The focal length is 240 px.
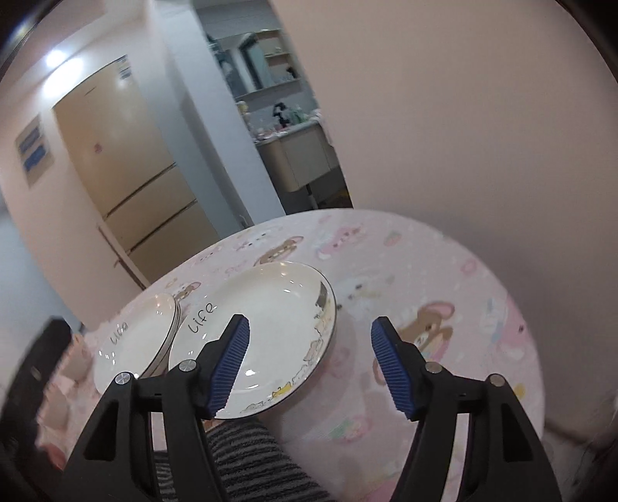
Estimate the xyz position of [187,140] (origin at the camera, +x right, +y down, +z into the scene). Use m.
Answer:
(-0.898, -0.880, 1.456)

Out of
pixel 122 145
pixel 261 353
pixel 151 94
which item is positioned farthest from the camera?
pixel 151 94

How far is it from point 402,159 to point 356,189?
0.578 ft

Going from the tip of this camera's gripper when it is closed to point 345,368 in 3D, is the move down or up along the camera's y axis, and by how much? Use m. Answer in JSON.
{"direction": "down", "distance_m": 0.062}

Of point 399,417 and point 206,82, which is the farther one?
point 206,82

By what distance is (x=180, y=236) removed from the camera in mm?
1202

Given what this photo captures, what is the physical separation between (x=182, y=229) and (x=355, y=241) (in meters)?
1.16

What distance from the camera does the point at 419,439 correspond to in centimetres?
4.5

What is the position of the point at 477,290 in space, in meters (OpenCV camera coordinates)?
(0.174, 0.033, 0.196)

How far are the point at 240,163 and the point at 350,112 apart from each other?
1.09 meters

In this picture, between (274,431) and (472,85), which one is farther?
(472,85)

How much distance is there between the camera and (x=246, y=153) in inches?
52.67

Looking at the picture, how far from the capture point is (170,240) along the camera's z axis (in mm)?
1172

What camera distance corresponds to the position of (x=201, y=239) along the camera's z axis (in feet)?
4.21

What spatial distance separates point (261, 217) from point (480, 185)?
54.85 inches

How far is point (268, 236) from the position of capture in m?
0.46

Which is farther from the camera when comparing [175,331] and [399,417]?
[175,331]

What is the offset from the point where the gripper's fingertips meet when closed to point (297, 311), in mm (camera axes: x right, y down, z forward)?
(-13, 23, 132)

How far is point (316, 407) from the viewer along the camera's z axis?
6.75 inches

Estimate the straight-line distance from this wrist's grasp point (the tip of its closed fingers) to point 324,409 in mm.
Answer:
98

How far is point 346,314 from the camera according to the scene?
244mm

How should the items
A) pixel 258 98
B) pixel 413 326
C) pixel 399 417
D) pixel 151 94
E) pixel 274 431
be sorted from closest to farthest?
pixel 399 417
pixel 274 431
pixel 413 326
pixel 151 94
pixel 258 98

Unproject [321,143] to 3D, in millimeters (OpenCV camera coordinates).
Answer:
(99, -833, 1595)

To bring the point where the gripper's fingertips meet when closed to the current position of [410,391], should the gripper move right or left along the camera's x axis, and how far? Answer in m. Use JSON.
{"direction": "right", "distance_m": 0.033}

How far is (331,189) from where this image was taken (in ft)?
7.55

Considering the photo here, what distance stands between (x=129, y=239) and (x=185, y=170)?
29.53 inches

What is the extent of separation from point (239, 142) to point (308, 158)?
0.52 metres
